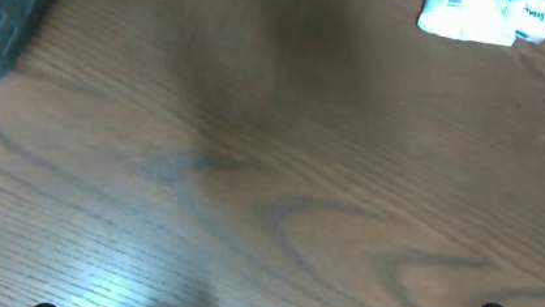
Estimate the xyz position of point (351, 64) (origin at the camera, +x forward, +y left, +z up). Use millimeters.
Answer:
(367, -67, 75)

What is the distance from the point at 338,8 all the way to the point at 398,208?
17.8cm

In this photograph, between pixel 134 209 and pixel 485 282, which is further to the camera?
pixel 485 282

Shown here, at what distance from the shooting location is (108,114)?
0.32 meters

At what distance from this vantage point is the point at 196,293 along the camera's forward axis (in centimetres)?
31.8

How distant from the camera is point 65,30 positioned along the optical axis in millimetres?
317

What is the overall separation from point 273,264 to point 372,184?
0.353 ft

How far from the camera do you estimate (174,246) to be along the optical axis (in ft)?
1.04

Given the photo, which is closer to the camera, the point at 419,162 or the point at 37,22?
the point at 37,22

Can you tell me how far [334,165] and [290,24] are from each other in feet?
0.40

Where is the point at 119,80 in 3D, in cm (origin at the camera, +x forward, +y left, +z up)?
(32.2, 11.6, 5.5)

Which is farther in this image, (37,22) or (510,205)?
(510,205)

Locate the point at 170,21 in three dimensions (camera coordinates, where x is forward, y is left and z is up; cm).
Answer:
(33.6, 8.0, 10.3)

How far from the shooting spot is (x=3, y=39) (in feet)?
0.87

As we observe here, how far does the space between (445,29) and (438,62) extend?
28mm

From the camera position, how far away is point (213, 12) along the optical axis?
0.34 meters

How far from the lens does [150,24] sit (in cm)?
33.2

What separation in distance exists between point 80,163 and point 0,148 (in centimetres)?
5.5

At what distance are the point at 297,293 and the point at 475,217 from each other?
6.94 inches

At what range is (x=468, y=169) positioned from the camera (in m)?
0.38

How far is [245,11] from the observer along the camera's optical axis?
0.35 meters
